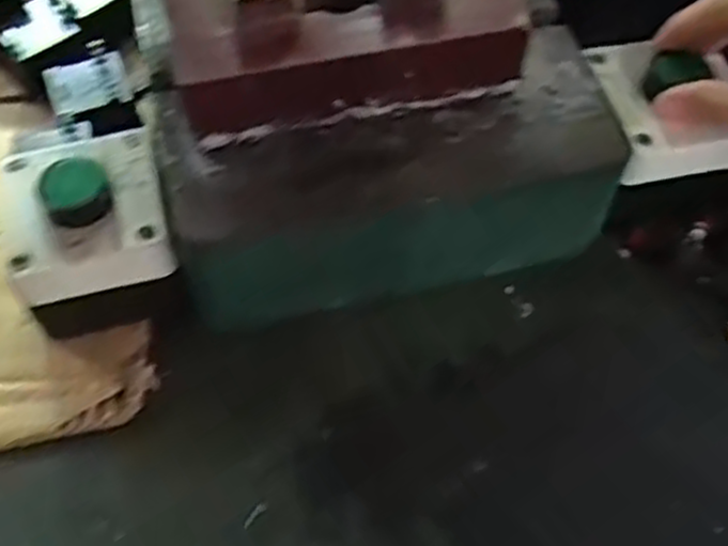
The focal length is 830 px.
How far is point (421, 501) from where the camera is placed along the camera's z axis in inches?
13.03

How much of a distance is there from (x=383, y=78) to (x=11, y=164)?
16.4 centimetres

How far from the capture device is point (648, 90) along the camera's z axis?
0.381 m

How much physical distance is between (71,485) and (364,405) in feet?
0.410

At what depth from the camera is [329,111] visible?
347mm

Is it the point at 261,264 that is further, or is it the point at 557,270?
the point at 557,270

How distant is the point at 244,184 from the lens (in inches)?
13.44

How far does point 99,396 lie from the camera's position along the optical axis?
349 mm

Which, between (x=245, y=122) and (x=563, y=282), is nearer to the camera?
(x=245, y=122)

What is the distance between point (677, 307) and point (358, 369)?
14.9cm

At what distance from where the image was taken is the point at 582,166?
34.0cm

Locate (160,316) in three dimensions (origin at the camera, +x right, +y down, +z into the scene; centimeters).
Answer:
(-9.1, 2.0, 37.1)

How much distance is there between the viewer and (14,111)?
0.439 meters

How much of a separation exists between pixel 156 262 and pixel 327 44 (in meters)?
0.111

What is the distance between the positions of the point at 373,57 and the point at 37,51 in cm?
19.5

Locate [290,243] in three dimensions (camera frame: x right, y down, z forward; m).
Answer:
(-0.031, -0.012, 0.352)

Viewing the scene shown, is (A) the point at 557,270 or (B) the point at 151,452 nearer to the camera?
(B) the point at 151,452

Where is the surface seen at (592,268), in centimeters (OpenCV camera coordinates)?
(10.7, -0.2, 39.8)

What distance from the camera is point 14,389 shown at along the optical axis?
35.1cm

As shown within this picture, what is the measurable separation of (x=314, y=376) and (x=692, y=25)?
21.8 cm

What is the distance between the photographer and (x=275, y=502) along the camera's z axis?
1.084 feet
